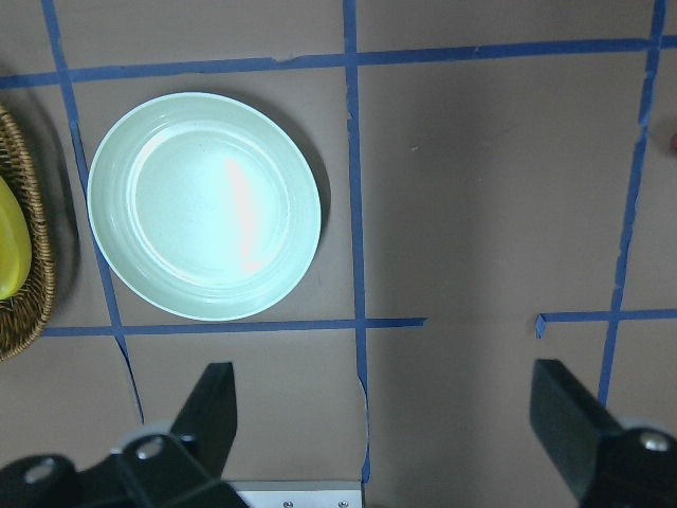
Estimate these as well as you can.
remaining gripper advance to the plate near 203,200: 11.1 inches
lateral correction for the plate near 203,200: left
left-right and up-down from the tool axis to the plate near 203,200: 5.7 inches left, 1.0 inches up
